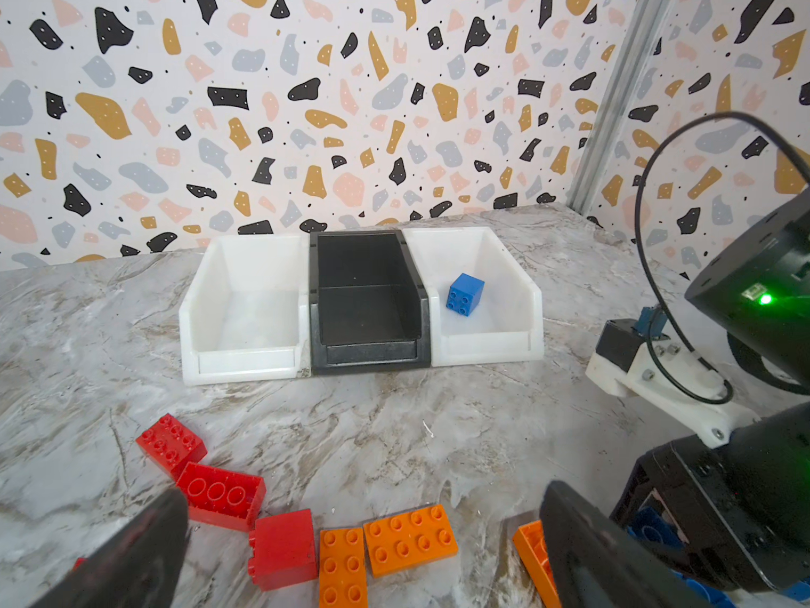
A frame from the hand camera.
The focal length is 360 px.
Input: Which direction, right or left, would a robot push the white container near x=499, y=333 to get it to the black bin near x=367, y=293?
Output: Left
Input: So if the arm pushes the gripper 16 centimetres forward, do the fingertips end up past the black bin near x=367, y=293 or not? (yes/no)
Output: No
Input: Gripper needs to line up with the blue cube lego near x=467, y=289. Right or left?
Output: Right
